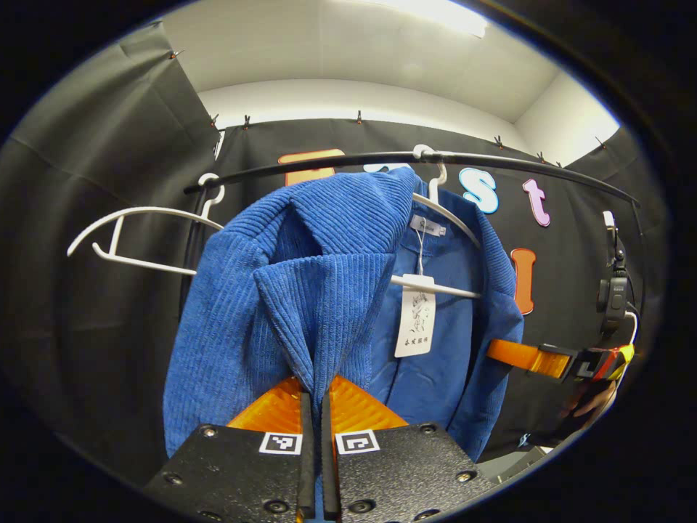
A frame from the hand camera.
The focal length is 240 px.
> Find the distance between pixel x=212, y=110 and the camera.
Roughly 138.4 centimetres
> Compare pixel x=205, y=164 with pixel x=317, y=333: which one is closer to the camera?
Pixel x=317, y=333
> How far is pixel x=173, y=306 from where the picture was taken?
Roughly 61.7 centimetres
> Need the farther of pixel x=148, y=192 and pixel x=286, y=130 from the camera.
Pixel x=286, y=130
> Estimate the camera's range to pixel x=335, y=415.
Roughly 8.2 centimetres
